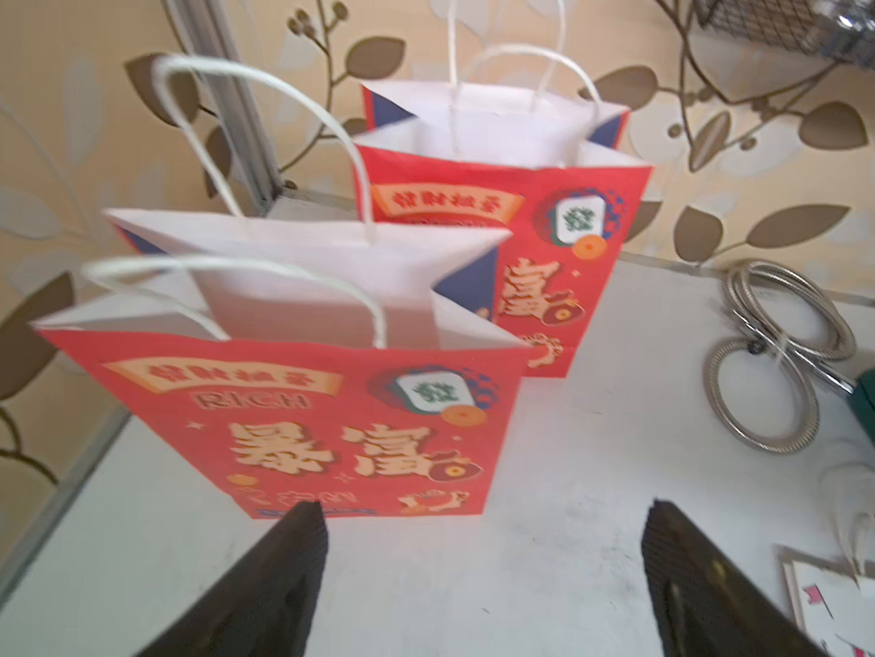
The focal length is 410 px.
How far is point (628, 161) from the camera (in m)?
0.273
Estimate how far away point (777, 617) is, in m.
0.062
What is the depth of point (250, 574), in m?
0.070
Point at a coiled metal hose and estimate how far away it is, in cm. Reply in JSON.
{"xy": [804, 355], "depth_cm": 49.4}
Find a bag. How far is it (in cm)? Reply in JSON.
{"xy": [324, 386], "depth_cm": 20.4}
